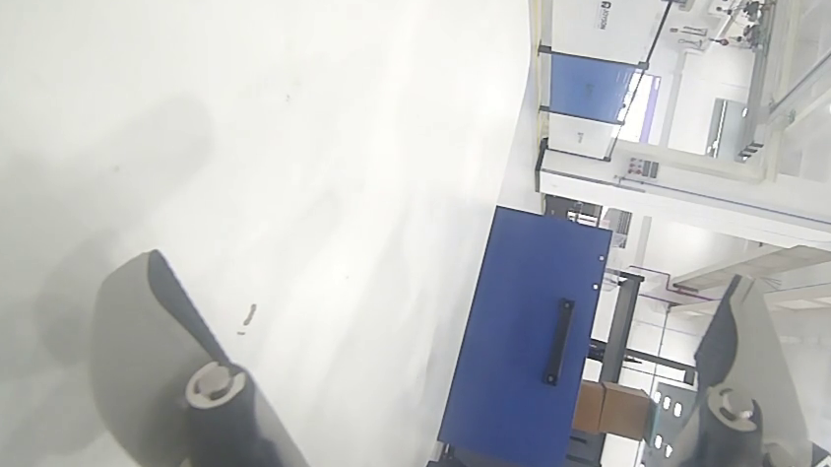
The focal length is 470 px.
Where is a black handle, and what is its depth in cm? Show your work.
Location: (567, 304)
Endpoints: (549, 385), (568, 299)
Apparent size = √((568 − 549)² + (385 − 299)²) = 88 px
Real size ≈ 14.0 cm
Depth = focal length × real size / apparent size = 470 × 14.0 / 88 = 74.8 cm
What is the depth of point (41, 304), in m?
0.095
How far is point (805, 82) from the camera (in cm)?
557.7
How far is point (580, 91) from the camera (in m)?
5.486
